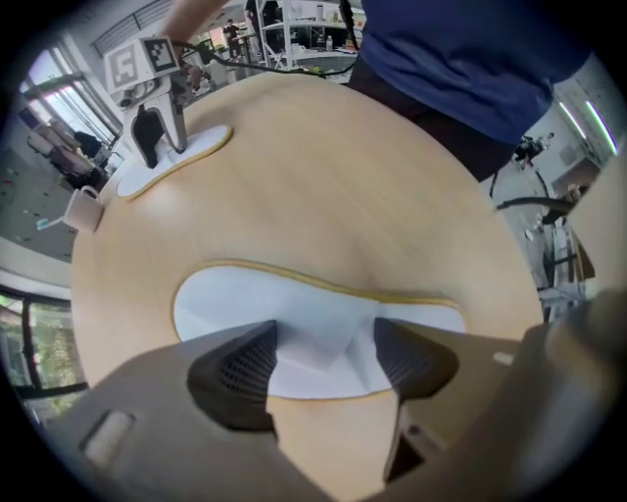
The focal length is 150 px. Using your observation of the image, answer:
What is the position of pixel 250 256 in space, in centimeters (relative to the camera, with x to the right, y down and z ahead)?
(-6.2, 0.7, 12.5)

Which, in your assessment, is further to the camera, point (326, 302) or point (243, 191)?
point (243, 191)

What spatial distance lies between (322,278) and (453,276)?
143 millimetres

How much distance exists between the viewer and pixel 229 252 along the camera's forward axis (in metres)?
0.126

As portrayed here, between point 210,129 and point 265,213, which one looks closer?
point 265,213

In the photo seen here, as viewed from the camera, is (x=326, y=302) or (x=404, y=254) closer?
(x=326, y=302)

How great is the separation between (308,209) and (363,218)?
0.055 metres

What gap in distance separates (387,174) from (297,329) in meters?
0.191

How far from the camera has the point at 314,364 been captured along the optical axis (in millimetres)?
94

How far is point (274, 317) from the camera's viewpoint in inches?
4.06

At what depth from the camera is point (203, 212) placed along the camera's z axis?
0.447ft

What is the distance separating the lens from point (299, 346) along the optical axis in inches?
3.80

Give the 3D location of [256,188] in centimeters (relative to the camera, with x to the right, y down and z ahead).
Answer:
(-6.8, -6.5, 14.6)

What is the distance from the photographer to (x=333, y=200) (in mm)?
144

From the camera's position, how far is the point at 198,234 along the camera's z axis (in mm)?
129

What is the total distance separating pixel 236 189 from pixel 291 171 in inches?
2.56

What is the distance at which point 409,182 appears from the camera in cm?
15.8

